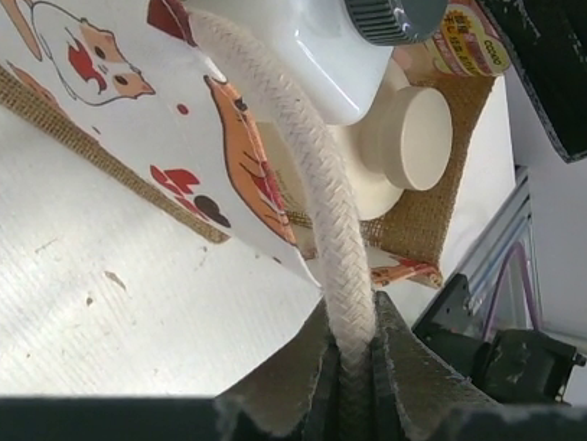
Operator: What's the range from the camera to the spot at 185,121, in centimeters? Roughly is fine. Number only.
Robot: 16
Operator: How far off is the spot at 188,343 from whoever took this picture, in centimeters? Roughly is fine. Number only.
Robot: 34
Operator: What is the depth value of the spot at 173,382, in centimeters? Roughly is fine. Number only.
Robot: 34
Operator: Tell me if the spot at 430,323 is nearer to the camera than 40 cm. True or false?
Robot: False
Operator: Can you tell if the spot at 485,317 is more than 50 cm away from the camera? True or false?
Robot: True
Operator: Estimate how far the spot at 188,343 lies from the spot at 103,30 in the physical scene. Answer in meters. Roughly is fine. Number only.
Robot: 0.23
